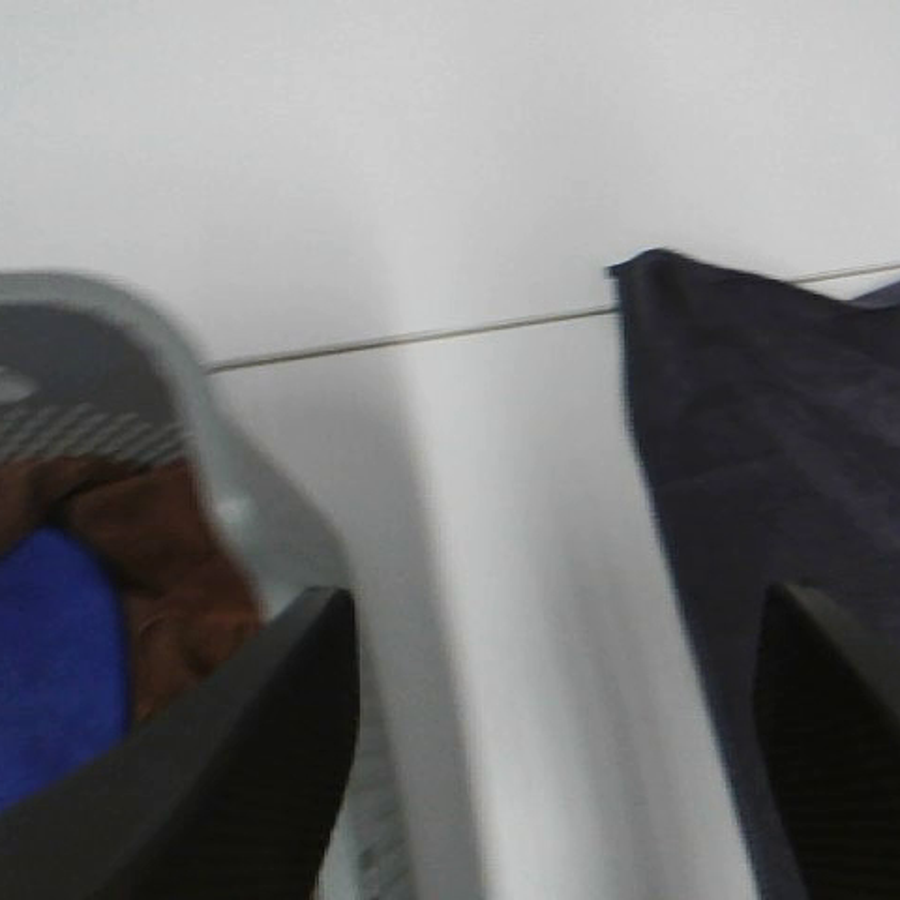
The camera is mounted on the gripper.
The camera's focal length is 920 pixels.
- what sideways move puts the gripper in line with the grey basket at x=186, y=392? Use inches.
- Left 3.2 inches.
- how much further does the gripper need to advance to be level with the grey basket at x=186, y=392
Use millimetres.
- 98 millimetres.
